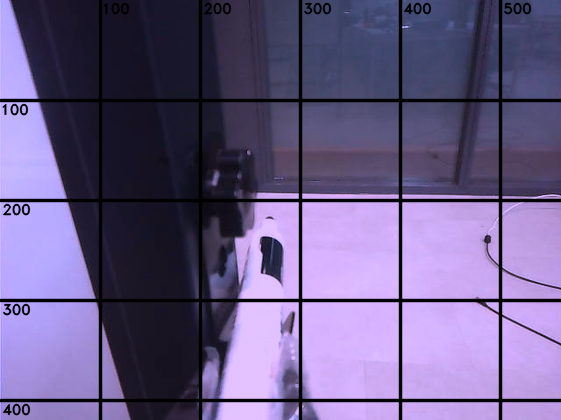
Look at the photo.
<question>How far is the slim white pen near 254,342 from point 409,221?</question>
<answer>1.98 m.</answer>
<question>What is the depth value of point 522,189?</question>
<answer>2.18 m.</answer>
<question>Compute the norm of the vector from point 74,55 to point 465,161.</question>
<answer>2.32 m.</answer>
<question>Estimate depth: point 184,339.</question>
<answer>0.10 m.</answer>
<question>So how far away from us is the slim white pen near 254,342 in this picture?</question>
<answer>0.11 m.</answer>
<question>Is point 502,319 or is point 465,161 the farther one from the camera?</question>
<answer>Point 465,161.</answer>
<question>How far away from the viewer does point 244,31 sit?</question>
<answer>2.01 m.</answer>
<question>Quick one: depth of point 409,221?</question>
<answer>1.99 m.</answer>
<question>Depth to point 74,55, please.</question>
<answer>0.07 m.</answer>
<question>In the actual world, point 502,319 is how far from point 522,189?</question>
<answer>1.13 m.</answer>
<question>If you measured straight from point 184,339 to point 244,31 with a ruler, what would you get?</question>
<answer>2.13 m.</answer>
